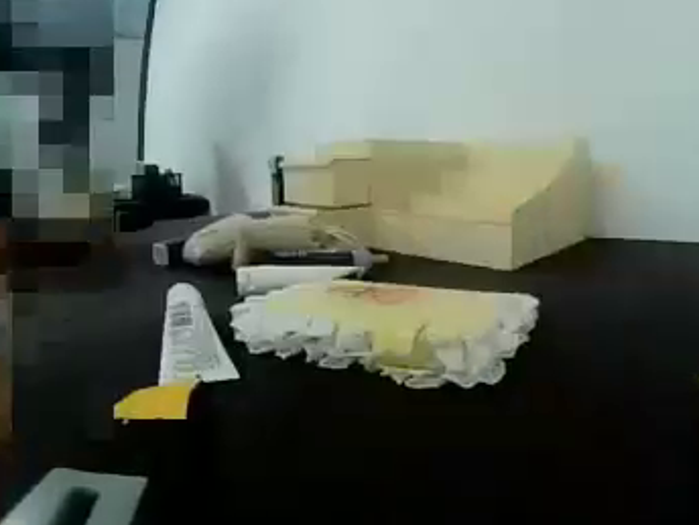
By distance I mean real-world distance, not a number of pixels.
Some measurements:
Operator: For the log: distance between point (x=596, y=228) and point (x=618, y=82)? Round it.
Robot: 22cm.
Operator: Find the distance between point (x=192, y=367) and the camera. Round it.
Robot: 23cm.
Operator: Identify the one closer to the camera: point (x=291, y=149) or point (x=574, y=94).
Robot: Point (x=574, y=94).
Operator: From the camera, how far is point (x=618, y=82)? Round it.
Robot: 48cm.
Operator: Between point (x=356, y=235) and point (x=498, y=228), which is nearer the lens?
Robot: Point (x=498, y=228).
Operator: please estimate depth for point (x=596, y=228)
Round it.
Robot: 56cm.
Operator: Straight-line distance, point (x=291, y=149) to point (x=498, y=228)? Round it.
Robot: 84cm.
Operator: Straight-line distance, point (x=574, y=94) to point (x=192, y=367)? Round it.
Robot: 60cm.
